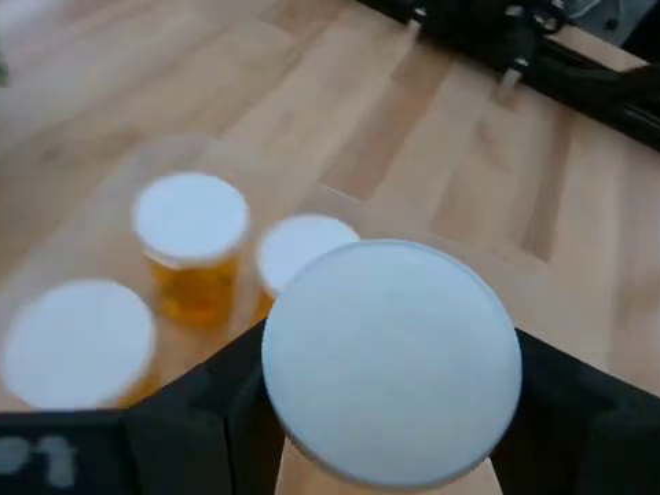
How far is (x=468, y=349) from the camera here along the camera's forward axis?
0.08 meters

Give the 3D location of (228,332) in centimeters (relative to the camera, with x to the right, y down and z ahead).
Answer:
(-5.2, 4.4, 23.3)

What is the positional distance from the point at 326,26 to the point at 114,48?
0.20m

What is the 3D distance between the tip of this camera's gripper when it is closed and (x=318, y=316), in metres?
0.03

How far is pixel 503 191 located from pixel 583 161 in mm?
113

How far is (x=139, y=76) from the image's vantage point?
334 millimetres

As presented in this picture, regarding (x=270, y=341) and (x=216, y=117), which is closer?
(x=270, y=341)

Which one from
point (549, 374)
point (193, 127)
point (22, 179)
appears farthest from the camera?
point (193, 127)

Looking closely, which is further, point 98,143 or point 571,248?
point 571,248

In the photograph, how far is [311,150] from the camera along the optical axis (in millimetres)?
326

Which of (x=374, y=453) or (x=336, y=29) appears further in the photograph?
(x=336, y=29)

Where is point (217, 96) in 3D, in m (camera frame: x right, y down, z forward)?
(-0.084, -0.114, 0.339)

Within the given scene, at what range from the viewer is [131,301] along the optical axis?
156mm

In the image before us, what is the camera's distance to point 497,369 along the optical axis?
0.250ft

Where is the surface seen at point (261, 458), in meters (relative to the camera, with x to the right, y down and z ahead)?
(-0.012, 0.036, 0.076)

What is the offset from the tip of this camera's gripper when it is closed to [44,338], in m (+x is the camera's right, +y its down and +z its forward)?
(-0.104, 0.009, 0.034)

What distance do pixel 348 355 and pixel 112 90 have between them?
0.32 meters

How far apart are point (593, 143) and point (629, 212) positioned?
86 mm

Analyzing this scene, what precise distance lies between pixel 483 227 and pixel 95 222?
0.25 meters

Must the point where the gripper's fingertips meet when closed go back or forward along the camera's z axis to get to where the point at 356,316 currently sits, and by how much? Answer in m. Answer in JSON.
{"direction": "back", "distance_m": 0.028}

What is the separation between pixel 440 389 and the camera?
0.07m

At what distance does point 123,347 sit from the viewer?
14.7cm

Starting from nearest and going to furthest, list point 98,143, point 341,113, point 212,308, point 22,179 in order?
1. point 212,308
2. point 22,179
3. point 98,143
4. point 341,113

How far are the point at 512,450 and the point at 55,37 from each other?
15.80 inches

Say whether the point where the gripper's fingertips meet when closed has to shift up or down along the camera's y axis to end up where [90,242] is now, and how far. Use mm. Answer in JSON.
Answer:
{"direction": "up", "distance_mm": 23}

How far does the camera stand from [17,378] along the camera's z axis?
135 mm

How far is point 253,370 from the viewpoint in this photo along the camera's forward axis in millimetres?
74
